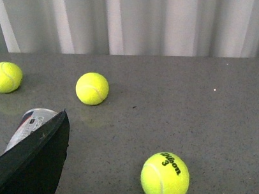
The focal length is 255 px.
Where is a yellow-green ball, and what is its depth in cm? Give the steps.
Position in the image: (164, 177)
Endpoints: (140, 178), (189, 178)
Size in the image = 189 - 140 = 49 px
Actual size ≈ 6.4 cm
Depth = focal length × actual size / size in the image = 255 × 6.4 / 49 = 33.3 cm
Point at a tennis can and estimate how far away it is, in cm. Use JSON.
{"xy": [31, 124], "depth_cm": 38.9}
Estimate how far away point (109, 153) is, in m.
0.430
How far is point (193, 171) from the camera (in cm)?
40.4
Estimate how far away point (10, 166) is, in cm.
7.0
